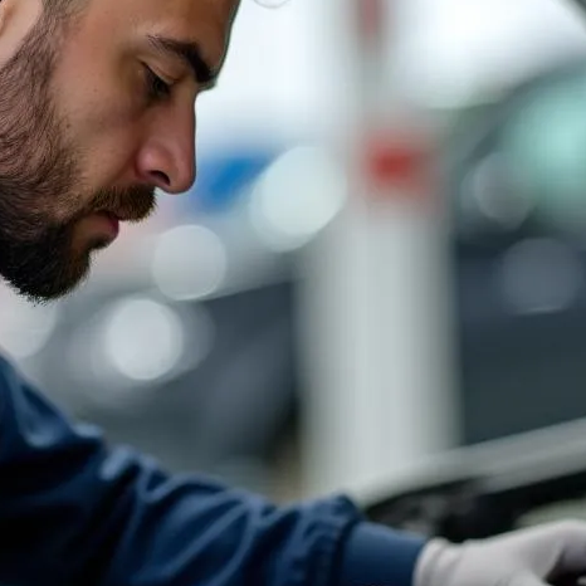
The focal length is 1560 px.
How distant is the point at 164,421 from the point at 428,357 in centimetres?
75

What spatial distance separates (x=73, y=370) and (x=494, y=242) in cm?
130

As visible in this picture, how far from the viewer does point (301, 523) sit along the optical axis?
1444mm

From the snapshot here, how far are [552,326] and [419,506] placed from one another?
2.83m

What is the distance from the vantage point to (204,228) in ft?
14.9

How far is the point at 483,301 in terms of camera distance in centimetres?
450

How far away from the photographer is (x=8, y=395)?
57.5 inches

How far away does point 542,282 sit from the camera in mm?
4491

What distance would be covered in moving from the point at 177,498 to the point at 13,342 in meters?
2.69

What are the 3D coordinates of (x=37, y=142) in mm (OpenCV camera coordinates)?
(-184, -108, 1133)

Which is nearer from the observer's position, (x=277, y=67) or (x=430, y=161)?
(x=430, y=161)

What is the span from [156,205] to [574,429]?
991 mm

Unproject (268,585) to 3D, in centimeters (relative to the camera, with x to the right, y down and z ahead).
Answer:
(-2, 27, 142)

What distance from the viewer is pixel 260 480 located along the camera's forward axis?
4.46m

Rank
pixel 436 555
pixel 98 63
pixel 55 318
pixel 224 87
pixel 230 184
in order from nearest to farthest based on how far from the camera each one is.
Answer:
1. pixel 98 63
2. pixel 436 555
3. pixel 55 318
4. pixel 230 184
5. pixel 224 87

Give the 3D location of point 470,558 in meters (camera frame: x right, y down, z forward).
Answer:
(0.16, 0.23, 1.37)

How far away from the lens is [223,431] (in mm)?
4276

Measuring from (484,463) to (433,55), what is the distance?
6025 millimetres

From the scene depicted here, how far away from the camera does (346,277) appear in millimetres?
4235

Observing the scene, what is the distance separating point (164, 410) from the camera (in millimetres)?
4088

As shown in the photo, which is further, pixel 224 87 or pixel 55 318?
pixel 224 87

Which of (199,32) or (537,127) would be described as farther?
(537,127)

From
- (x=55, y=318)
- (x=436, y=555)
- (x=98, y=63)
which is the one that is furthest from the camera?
(x=55, y=318)
